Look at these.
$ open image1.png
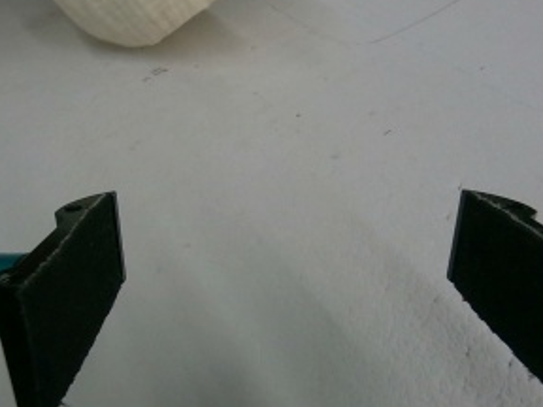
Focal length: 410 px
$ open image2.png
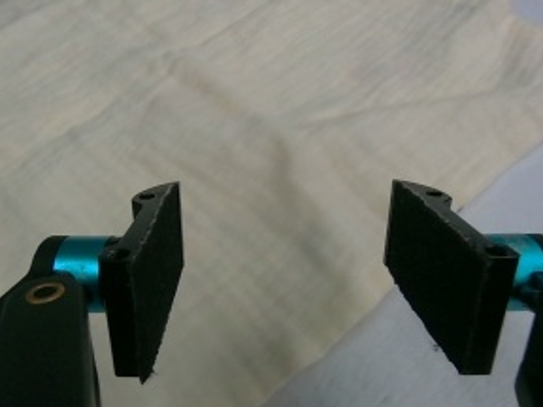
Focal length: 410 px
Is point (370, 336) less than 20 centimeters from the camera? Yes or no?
Yes
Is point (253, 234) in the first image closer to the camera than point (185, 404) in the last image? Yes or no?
No
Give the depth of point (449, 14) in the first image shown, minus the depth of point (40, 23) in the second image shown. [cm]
5.1 centimeters
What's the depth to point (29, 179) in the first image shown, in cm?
17.1 centimeters
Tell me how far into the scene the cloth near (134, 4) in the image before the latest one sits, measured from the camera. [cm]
20.7 centimeters
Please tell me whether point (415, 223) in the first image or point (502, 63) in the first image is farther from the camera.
Point (502, 63) in the first image
